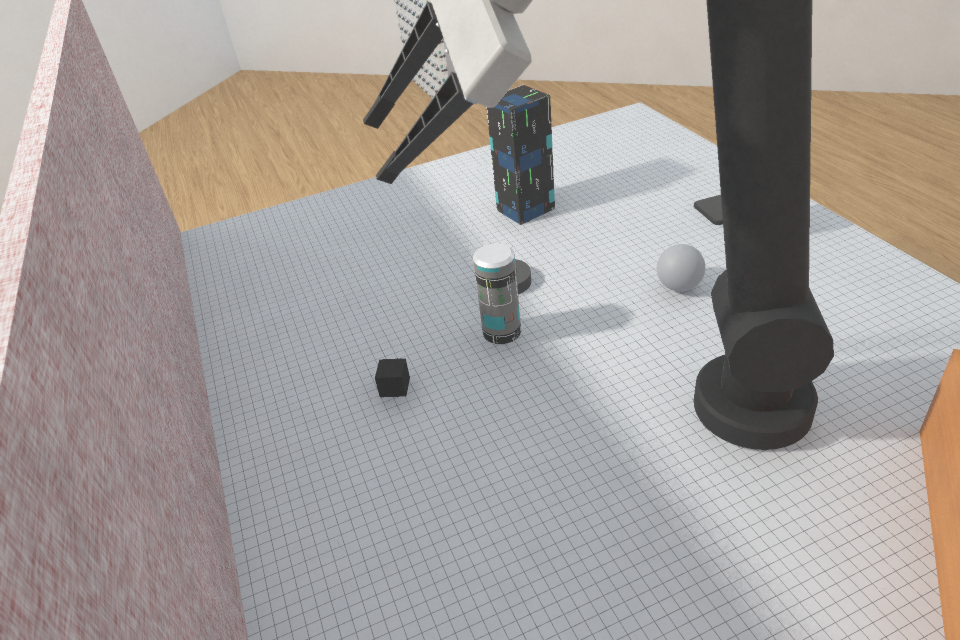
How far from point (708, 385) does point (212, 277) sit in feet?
2.62

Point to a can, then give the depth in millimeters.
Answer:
(497,293), 902 millimeters

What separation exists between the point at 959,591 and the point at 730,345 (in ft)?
0.91

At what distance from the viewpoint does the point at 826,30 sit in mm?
3161

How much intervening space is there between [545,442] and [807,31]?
1.602 feet

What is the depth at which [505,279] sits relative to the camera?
2.928 feet

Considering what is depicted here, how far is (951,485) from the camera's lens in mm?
648

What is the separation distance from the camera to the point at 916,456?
753 mm

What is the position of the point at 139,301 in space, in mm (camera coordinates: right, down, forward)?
(-340, -18, 709)

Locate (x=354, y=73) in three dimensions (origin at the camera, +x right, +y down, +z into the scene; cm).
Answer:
(-73.5, -144.4, 416.3)

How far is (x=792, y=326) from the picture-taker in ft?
2.23

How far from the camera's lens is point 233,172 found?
328.1 cm

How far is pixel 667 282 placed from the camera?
98.8 centimetres

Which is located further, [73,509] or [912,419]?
[912,419]

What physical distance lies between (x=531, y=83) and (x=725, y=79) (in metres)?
3.36

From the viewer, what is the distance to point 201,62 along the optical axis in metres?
4.13

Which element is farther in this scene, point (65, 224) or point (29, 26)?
point (29, 26)

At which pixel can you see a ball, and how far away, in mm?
(681, 267), 968 mm

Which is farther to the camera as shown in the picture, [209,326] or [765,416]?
[209,326]
